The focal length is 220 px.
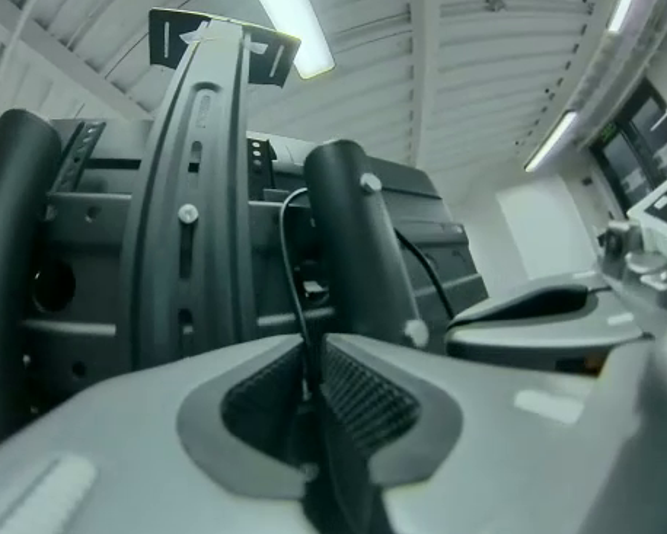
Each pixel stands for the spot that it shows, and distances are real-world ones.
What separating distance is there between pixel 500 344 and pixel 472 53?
226.2 centimetres

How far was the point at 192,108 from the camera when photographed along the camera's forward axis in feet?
0.418

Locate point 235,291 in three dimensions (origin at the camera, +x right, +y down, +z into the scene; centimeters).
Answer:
(-5.5, 1.5, 11.8)

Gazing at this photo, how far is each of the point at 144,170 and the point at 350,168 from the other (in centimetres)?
13.5

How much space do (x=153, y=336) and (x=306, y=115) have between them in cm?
186.8

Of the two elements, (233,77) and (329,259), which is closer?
(329,259)

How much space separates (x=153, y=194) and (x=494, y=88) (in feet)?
9.060

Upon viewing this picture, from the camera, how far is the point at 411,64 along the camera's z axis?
3.950 ft

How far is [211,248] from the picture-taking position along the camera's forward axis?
0.382ft

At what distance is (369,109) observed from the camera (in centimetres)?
156.9

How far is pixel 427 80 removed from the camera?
1.278m

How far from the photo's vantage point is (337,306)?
0.407ft

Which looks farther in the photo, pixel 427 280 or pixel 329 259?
pixel 427 280

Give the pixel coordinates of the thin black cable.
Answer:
[290,278]

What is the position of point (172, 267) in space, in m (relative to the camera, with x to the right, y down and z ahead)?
(-0.088, 0.003, 0.103)

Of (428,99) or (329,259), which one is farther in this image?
(428,99)

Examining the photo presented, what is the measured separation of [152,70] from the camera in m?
0.748

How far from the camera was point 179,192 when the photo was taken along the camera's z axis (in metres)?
0.112
